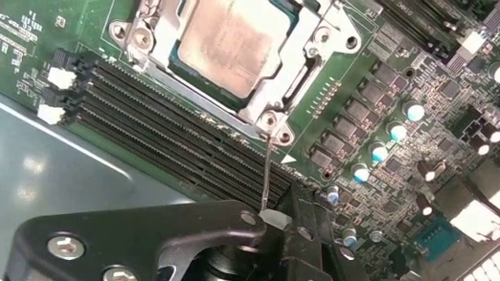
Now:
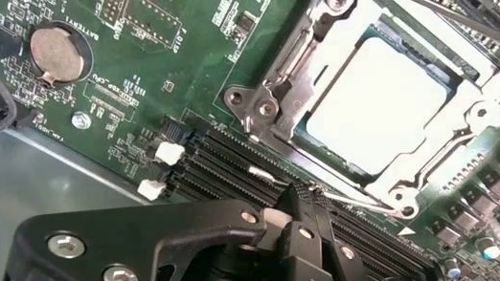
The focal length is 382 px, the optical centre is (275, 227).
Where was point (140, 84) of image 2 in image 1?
[36, 20]
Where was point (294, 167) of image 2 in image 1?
[179, 98]
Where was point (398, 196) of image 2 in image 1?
[270, 121]
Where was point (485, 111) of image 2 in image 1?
[327, 36]
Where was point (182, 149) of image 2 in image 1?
[73, 76]
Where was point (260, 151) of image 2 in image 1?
[148, 83]
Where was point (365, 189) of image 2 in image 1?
[239, 115]
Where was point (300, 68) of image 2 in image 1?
[165, 0]
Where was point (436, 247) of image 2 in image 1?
[317, 174]
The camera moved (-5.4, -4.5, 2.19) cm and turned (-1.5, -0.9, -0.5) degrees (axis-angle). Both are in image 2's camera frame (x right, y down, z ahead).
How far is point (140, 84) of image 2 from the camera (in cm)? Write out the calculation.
Same point in image 1: (36, 20)
Lens distortion: small
With the camera's turn undone = (36, 20) rotated by (1.5, 0.9, 0.5) degrees = (43, 7)
Disparity in x = 43 - 140 = -97 px
Pixels from centre = 43 - 275 = -232 px
Depth = (focal length × move right - pixels from centre × move ahead) / disparity = (382 × (-5.4) - (-232) × 2.19) / (-97) = (-2062.8 - (-508.08)) / (-97) = -1554.72 / (-97) = 16.0 cm
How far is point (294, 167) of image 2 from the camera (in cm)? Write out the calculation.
Same point in image 1: (179, 98)
Lens distortion: small
With the camera's turn undone = (179, 98) rotated by (1.5, 0.9, 0.5) degrees = (186, 86)
Disparity in x = 186 - 294 = -108 px
Pixels from centre = 186 - 275 = -89 px
Depth = (focal length × move right - pixels from centre × move ahead) / disparity = (382 × (-5.4) - (-89) × 2.19) / (-108) = (-2062.8 - (-194.91)) / (-108) = -1867.89 / (-108) = 17.3 cm
